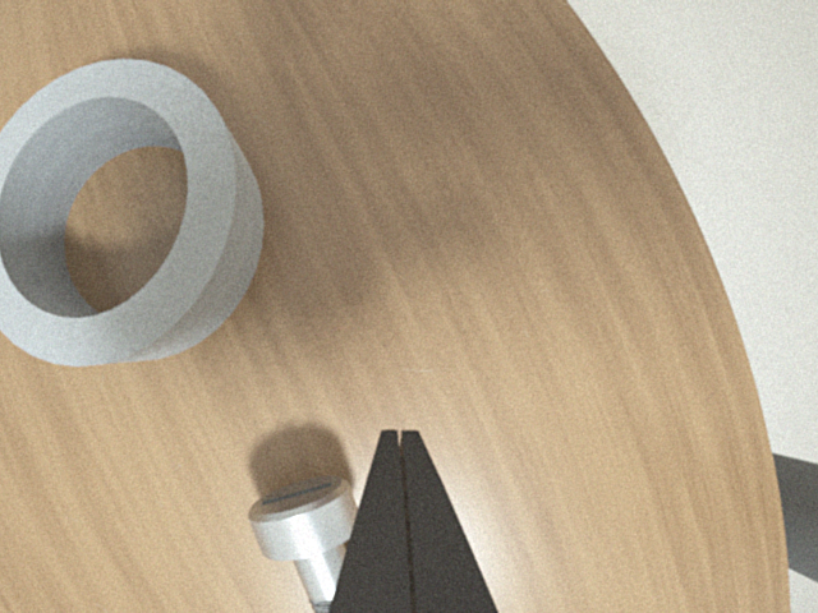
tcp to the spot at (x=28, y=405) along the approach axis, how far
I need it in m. 0.051
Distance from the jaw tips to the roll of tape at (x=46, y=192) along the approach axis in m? 0.076
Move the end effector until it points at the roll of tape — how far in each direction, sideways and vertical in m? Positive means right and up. -0.136, 0.051
